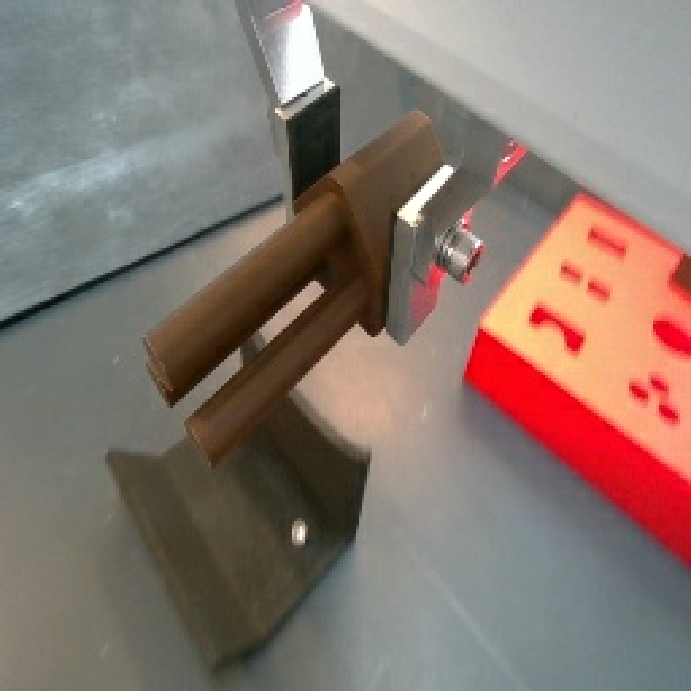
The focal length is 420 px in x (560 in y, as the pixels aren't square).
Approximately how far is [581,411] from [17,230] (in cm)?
46.4

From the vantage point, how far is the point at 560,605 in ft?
0.875

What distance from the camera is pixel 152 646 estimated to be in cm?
23.4

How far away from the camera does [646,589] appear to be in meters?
0.278

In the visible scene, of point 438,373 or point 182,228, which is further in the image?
point 182,228

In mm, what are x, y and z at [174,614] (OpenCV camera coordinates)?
(-96, 118, 244)

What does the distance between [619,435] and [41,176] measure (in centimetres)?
48.8

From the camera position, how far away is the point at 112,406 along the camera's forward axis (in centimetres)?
31.8

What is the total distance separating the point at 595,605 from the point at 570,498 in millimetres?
59

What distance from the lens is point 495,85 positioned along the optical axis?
7.3 centimetres

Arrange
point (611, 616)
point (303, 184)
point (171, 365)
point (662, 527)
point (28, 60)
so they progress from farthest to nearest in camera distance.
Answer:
point (28, 60) → point (662, 527) → point (611, 616) → point (303, 184) → point (171, 365)

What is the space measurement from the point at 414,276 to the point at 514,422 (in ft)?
0.855

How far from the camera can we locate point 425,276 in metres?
0.126

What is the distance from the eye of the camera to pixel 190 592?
220 millimetres

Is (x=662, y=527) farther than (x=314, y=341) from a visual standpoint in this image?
Yes

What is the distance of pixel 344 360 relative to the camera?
0.366 m

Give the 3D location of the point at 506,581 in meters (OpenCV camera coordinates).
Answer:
(0.110, 0.115, 0.272)

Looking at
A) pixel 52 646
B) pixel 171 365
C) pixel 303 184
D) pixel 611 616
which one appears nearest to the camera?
pixel 171 365

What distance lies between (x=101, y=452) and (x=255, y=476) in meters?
0.112

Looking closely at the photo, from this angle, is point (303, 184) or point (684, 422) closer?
point (303, 184)

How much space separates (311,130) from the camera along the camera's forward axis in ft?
0.456

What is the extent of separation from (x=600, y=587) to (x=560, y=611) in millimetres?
35

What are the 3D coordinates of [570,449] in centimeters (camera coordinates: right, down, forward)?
(17.7, 5.9, 31.7)
